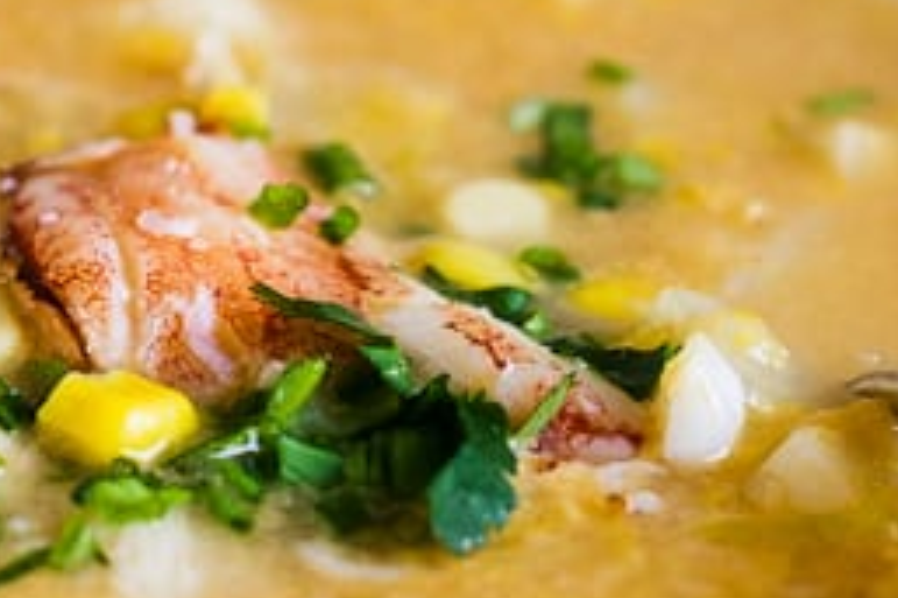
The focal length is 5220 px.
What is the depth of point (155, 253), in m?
0.395
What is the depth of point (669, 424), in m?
0.385
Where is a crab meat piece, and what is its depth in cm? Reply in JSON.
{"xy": [207, 271], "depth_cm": 39.4}
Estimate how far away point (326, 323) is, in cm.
39.0
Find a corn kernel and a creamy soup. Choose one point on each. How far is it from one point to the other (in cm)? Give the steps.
Corn kernel: at (117, 421), depth ~ 38.0 cm
Creamy soup: at (284, 309), depth ~ 39.2 cm
Offset across the image ~ 1.4 cm
Depth offset = 39.2 - 38.0 = 1.2 cm
Straight-line distance = sqrt(offset across the image**2 + depth offset**2) = sqrt(1.4**2 + 1.2**2) = 1.8 cm
